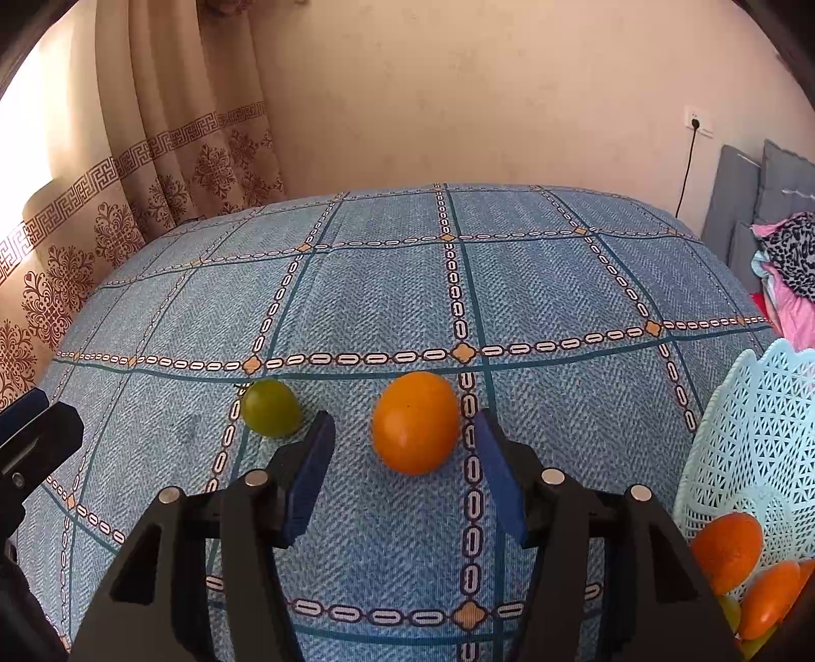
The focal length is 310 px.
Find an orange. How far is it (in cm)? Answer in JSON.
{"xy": [414, 426], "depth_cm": 11.1}
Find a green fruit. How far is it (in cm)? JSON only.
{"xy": [270, 408], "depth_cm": 13.0}
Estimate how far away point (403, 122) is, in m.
0.796
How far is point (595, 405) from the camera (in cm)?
13.4
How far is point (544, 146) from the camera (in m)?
0.796
